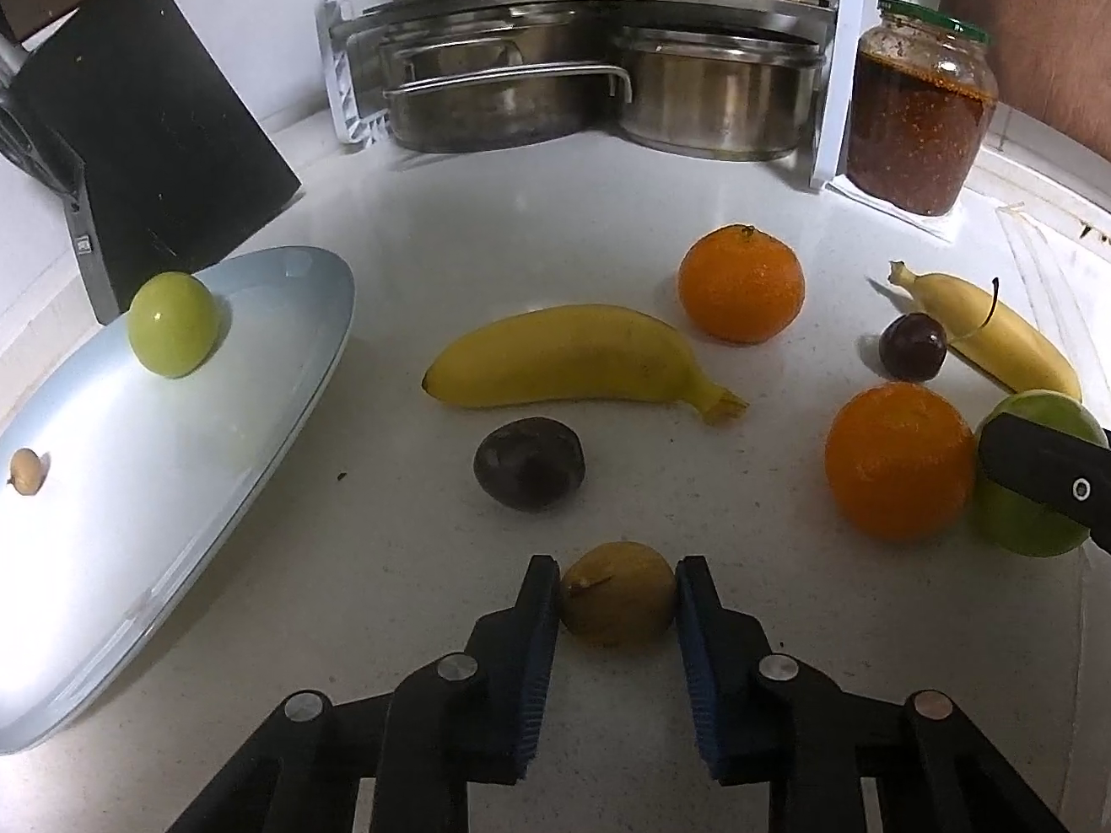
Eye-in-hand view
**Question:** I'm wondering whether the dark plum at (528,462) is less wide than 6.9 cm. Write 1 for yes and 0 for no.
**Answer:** 1

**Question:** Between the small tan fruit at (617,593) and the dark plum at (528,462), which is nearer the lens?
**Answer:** The small tan fruit

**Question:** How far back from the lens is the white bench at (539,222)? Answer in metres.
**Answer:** About 0.259 m

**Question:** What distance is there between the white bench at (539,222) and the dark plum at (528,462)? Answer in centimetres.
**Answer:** About 17.9 cm

